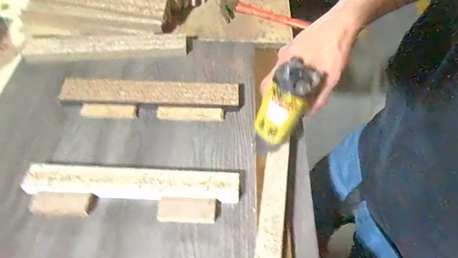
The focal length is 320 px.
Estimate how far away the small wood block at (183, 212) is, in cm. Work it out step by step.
Edge pixels: (157, 209), (216, 211)
Actual size ≈ 8.5 cm
Size in pixels = √((216 − 157)² + (211 − 209)²) = 59 px
Depth = focal length × actual size ÷ size in pixels = 320 × 8.5 ÷ 59 = 46.1 cm
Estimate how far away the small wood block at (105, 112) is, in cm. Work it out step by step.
Edge pixels: (80, 110), (137, 112)
Actual size ≈ 10.0 cm
Size in pixels = √((137 − 80)² + (112 − 110)²) = 57 px
Depth = focal length × actual size ÷ size in pixels = 320 × 10.0 ÷ 57 = 56.1 cm
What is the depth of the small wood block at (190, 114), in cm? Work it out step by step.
Edge pixels: (156, 113), (224, 115)
Actual size ≈ 11.8 cm
Size in pixels = √((224 − 156)² + (115 − 113)²) = 68 px
Depth = focal length × actual size ÷ size in pixels = 320 × 11.8 ÷ 68 = 55.5 cm
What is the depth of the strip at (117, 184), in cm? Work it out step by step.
Edge pixels: (24, 177), (239, 188)
Actual size ≈ 32.2 cm
Size in pixels = √((239 − 24)² + (188 − 177)²) = 215 px
Depth = focal length × actual size ÷ size in pixels = 320 × 32.2 ÷ 215 = 47.9 cm
